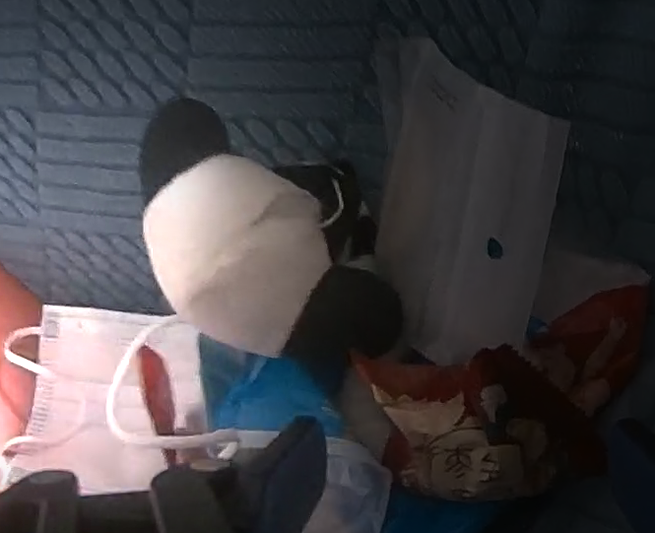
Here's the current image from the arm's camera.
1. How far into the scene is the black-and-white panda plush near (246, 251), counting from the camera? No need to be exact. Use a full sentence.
Measured from the camera, the black-and-white panda plush near (246, 251) is 197 millimeters away.
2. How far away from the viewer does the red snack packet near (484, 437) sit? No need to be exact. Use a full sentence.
The red snack packet near (484, 437) lies at roughly 163 millimeters from the camera.
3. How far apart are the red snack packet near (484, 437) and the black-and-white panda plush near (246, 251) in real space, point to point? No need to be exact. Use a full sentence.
The Euclidean distance from the red snack packet near (484, 437) to the black-and-white panda plush near (246, 251) measures 80 millimeters.
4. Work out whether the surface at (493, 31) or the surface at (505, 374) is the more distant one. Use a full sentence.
Comparing how far the surface at (493, 31) and the surface at (505, 374) are from the camera, the farther is the surface at (493, 31).
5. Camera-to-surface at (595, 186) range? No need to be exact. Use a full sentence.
From the lens, the surface at (595, 186) is about 205 millimeters away.
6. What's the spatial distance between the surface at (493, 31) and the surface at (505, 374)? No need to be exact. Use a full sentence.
The surface at (505, 374) lies at a distance from the surface at (493, 31) of about 110 millimeters.
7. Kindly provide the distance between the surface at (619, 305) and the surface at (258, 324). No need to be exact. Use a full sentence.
The real-world distance between the surface at (619, 305) and the surface at (258, 324) is approximately 100 millimeters.
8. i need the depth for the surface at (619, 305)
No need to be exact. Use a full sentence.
The z-distance from the camera to the surface at (619, 305) is 187 millimeters.
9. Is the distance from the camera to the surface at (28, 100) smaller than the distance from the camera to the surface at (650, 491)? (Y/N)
N
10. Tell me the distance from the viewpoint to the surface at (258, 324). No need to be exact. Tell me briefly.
The depth of the surface at (258, 324) is 202 millimeters.
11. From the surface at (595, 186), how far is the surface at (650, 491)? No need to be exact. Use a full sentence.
The direct distance between the surface at (595, 186) and the surface at (650, 491) works out to 131 millimeters.
